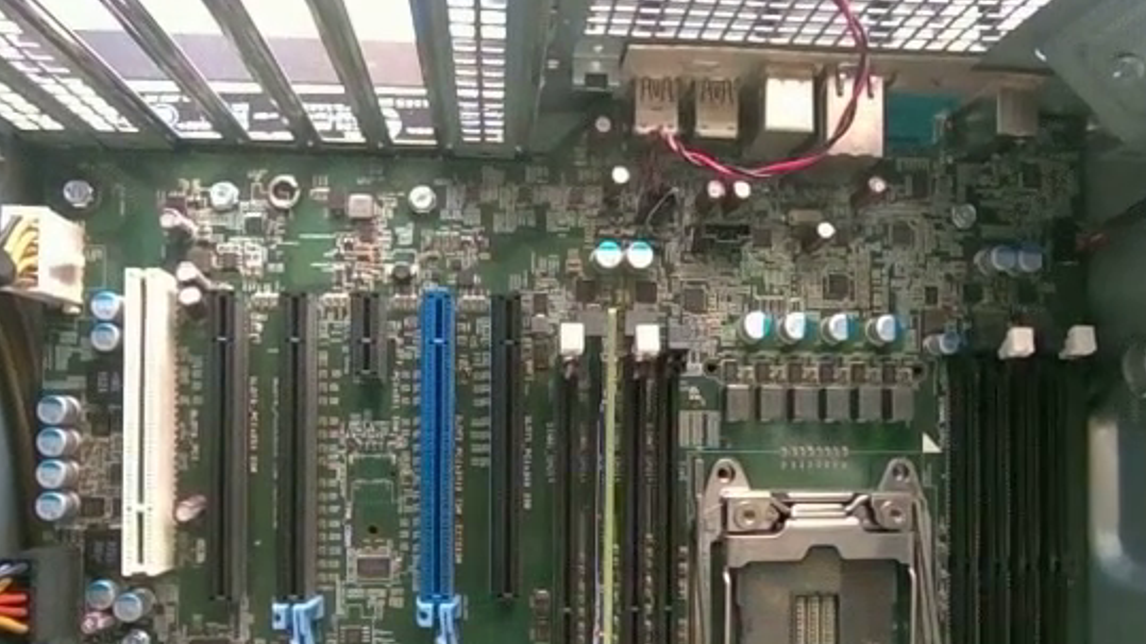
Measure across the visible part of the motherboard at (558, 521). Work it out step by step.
True span ≈ 31.4 cm
Edge pixels: (49, 534), (1078, 509)
Span in pixels = √((1078 - 49)² + (534 - 509)²) = 1029 px
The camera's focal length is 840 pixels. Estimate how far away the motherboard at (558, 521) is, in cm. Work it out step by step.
Distance from the camera = focal length × true span / span in pixels = 840 × 31.4 / 1029 = 25.6 cm
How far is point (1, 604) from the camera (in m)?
0.211
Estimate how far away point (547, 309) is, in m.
0.254
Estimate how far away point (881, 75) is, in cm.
23.4
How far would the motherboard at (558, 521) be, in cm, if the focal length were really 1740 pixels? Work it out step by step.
Distance from the camera = focal length × true span / span in pixels = 1740 × 31.4 / 1029 = 53.1 cm
